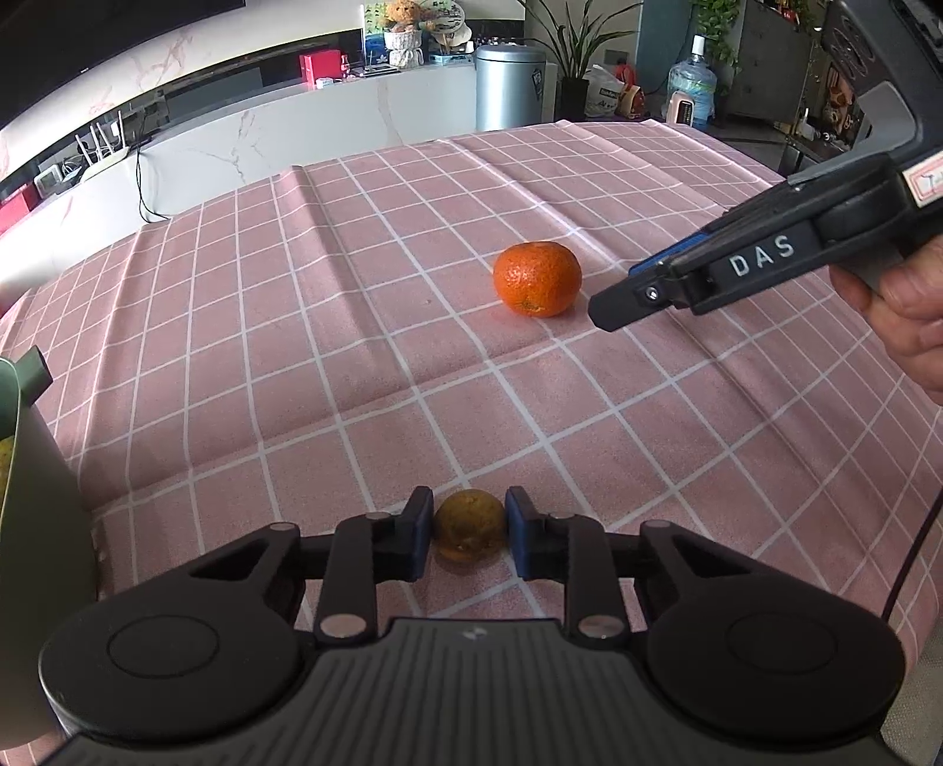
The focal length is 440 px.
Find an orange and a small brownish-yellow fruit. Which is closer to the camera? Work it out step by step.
Orange: at (538, 279), depth ≈ 21.2 cm
Small brownish-yellow fruit: at (470, 522), depth ≈ 14.0 cm
Comparison: 14.0 < 21.2
Answer: small brownish-yellow fruit
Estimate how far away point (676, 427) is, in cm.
19.3
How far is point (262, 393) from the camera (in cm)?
20.4
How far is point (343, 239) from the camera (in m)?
0.296
